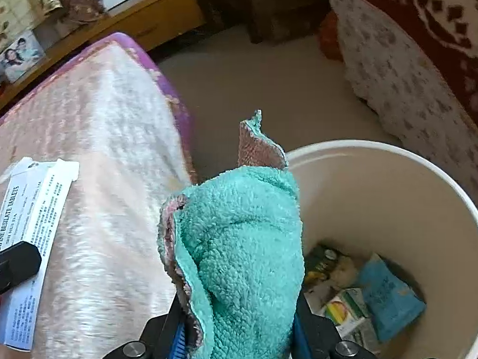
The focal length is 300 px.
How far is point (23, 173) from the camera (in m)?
0.16
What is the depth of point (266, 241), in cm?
9.9
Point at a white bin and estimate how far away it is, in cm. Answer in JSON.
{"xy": [472, 212], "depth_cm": 19.7}
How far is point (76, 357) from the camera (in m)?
0.16
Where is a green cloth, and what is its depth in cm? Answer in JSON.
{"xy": [241, 261], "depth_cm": 9.5}
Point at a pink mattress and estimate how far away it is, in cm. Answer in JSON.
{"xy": [105, 174], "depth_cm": 27.8}
